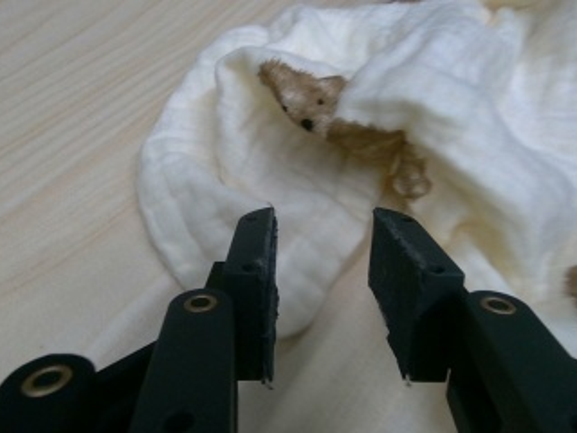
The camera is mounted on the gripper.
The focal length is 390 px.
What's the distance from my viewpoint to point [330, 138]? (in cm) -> I'd estimate 12 cm.
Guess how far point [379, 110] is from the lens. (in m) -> Estimated at 0.12 m.
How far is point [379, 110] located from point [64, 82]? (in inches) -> They're about 6 in apart.
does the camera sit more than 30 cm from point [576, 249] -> no
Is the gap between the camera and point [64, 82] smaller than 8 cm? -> no
